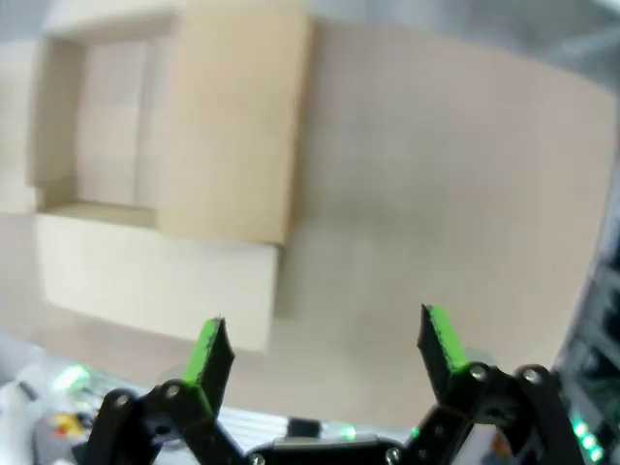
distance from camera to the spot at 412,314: 46.9 cm.
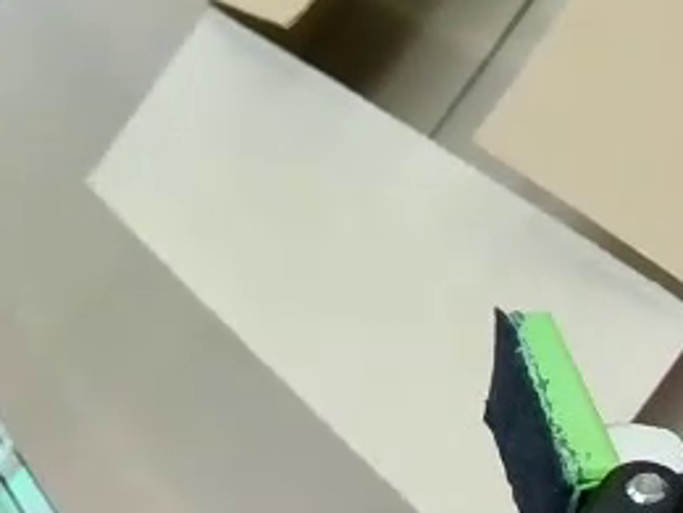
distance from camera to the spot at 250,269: 47.5 cm.
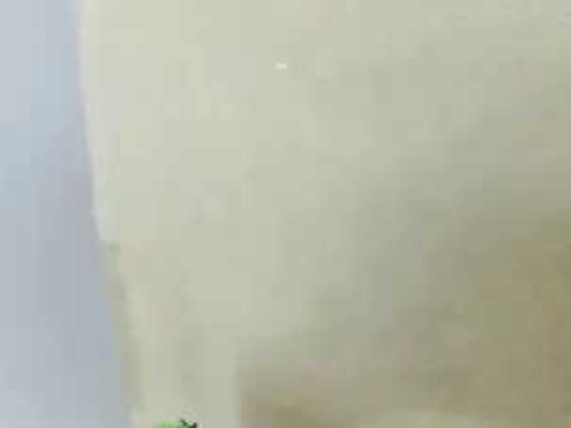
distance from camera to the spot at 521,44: 10.1 cm.
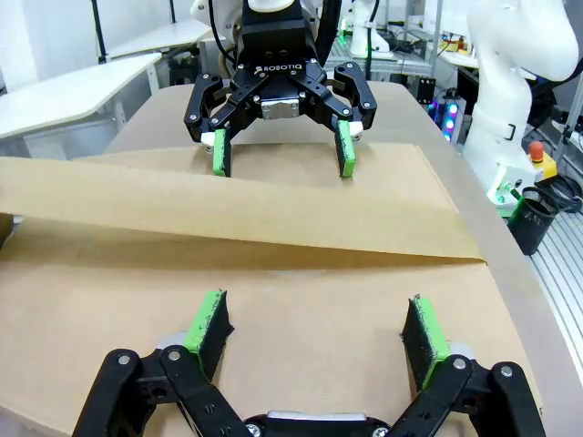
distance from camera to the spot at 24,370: 11.6 cm.
